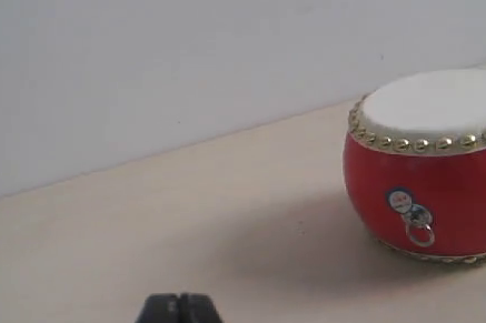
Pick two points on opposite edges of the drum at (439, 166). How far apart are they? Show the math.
True size ≈ 14.1 cm
Opposite edges: (439, 71), (439, 261)
Size in the image = 261 − 71 = 190 px
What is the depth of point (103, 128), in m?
0.673
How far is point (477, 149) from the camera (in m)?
0.334
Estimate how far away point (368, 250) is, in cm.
42.7
